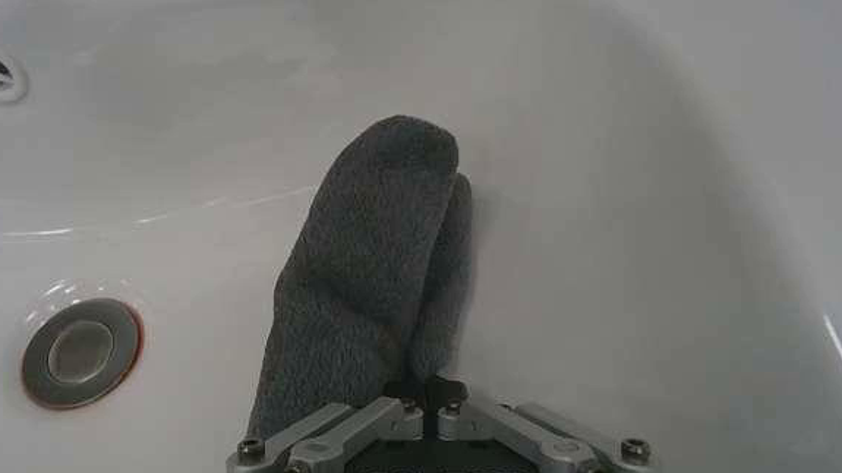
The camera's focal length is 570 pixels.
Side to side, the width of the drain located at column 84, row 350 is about 5.8 centimeters.
